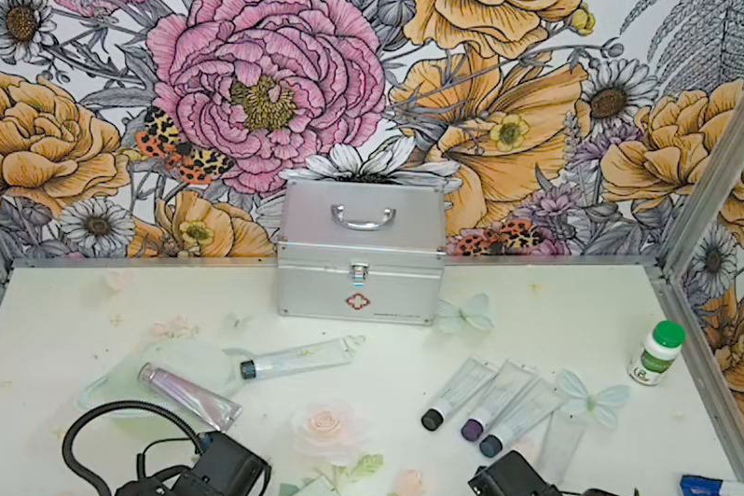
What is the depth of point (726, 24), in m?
0.951
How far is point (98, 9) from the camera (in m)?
0.934
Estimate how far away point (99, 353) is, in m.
1.115
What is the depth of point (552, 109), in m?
1.049
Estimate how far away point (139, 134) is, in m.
1.080
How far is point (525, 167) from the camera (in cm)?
111.7
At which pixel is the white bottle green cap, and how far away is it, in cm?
(661, 350), 101.7 cm
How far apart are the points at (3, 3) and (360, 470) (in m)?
0.783
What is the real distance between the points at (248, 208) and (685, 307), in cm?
78.1
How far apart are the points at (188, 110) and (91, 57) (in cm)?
15.0
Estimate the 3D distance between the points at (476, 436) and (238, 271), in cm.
50.9
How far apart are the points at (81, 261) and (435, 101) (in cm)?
67.3
